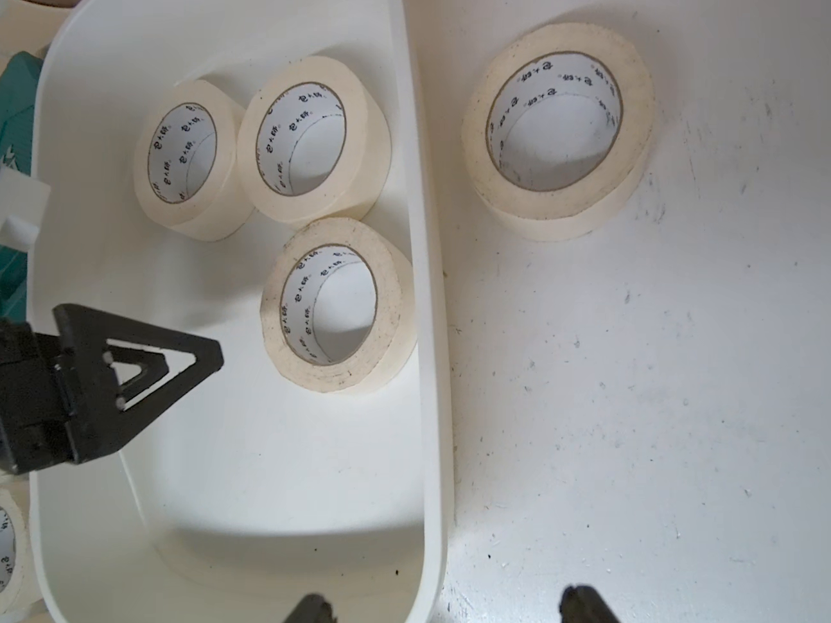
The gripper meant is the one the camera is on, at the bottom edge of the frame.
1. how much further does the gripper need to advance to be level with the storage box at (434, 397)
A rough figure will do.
~13cm
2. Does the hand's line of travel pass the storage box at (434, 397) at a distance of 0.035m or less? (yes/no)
yes
